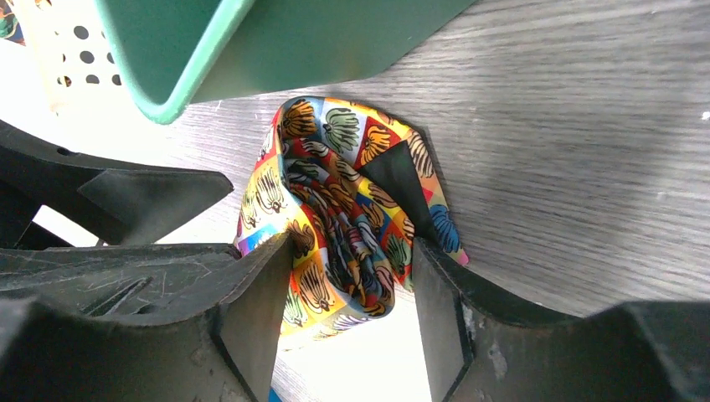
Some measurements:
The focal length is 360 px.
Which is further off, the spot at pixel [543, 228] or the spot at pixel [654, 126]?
The spot at pixel [543, 228], it's more distant.

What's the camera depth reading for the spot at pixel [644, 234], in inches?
3.9 inches.

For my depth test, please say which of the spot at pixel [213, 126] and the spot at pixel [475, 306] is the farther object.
the spot at pixel [213, 126]

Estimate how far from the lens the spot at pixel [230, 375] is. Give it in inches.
Depth: 3.1 inches.

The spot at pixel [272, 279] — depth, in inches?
4.6 inches, roughly.

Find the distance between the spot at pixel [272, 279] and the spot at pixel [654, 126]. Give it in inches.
About 4.5 inches, straight-line.

